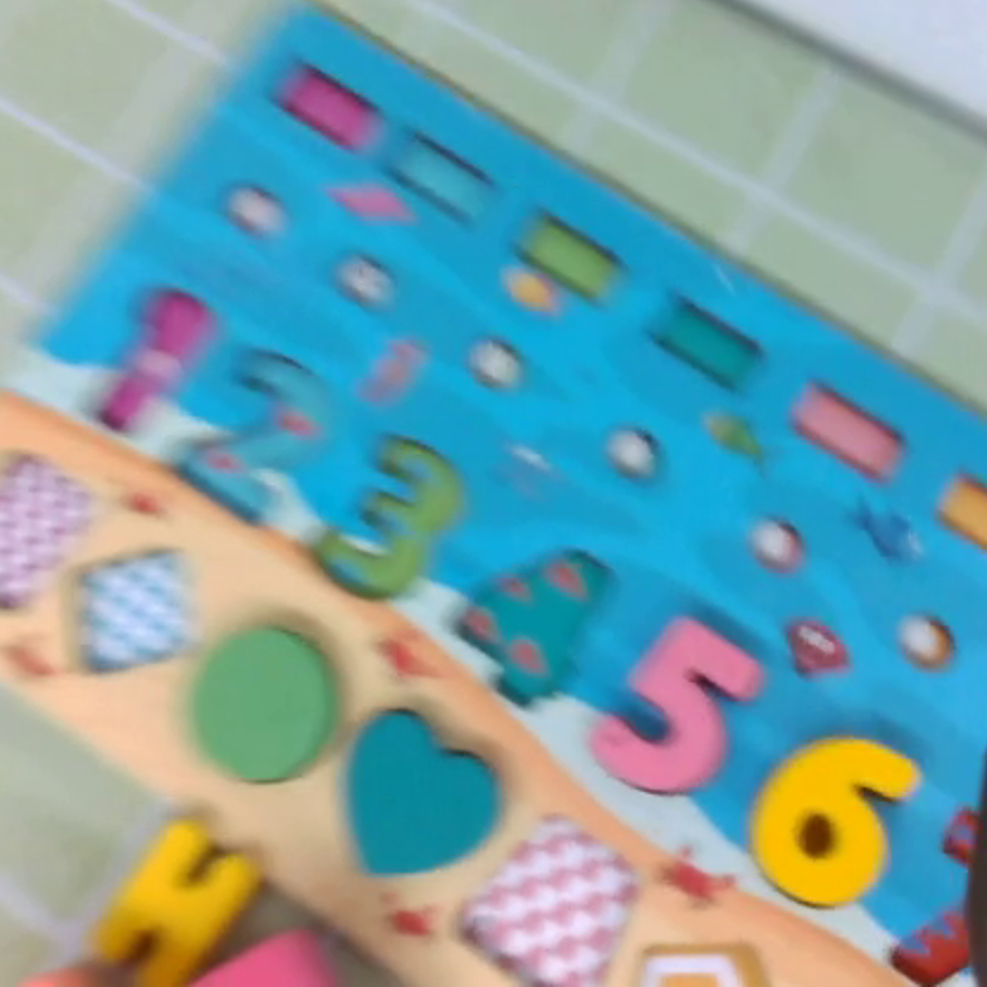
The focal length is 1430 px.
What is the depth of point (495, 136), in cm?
35.7
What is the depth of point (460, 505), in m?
0.33
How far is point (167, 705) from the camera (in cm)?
32.1
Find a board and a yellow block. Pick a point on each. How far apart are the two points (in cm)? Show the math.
Board: at (583, 617), depth ~ 32.9 cm
Yellow block: at (170, 914), depth ~ 30.7 cm
Difference across the image ~ 10.8 cm
Depth difference = 32.9 - 30.7 = 2.2 cm
Total distance = sqrt(difference across the image**2 + depth difference**2) = sqrt(10.8**2 + 2.2**2) = 11.0 cm
